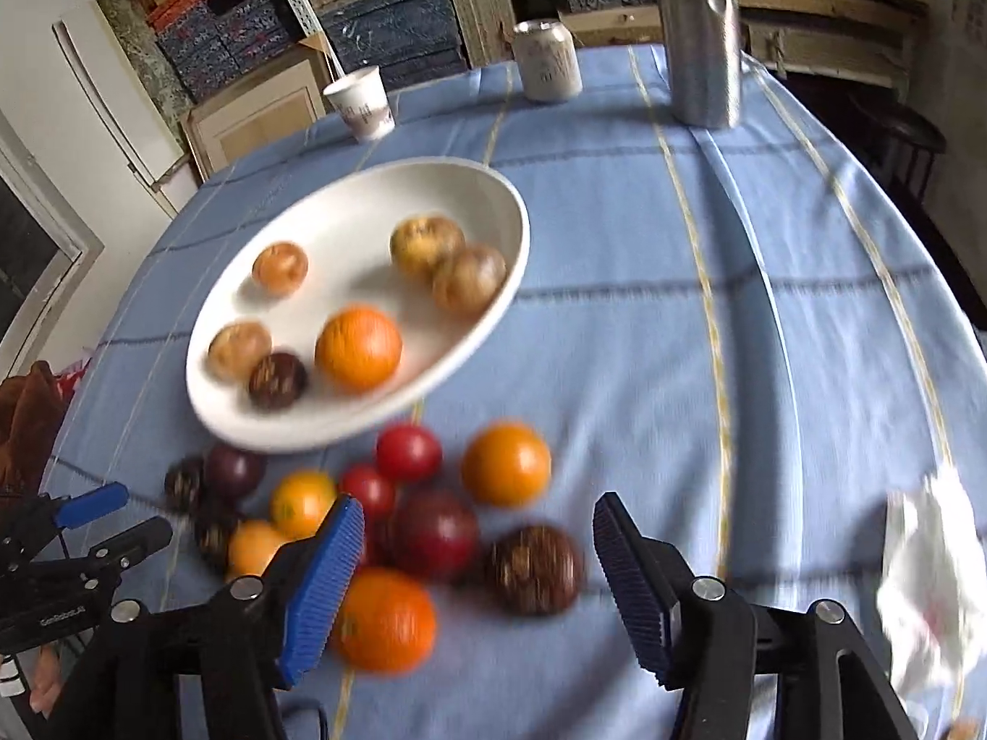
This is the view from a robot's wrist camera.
Operator: How wide is the bright orange dimpled mandarin at column 507, row 457, so I know how far to open the claw?
Robot: Approximately 1.5 in.
Operator: What's the depth of the plate in this frame?
Robot: Approximately 13.6 in.
Operator: Could you estimate how far the bright orange dimpled mandarin at column 507, row 457 is from the camera?
Robot: Approximately 6.9 in.
